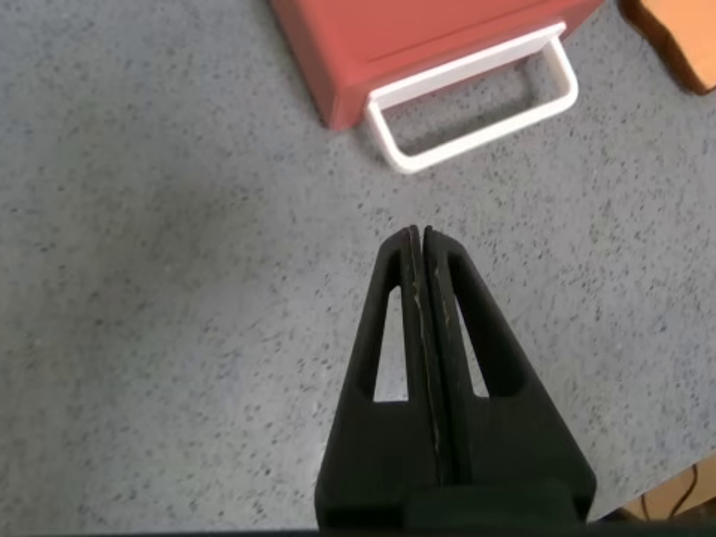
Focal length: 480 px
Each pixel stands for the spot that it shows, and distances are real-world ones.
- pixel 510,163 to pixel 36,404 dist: 14 inches
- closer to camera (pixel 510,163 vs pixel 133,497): Pixel 133,497
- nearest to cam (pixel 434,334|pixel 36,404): Pixel 434,334
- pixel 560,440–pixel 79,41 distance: 15 inches
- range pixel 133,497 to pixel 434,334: 12 inches
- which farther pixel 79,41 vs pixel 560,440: Pixel 79,41
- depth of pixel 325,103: 12 inches
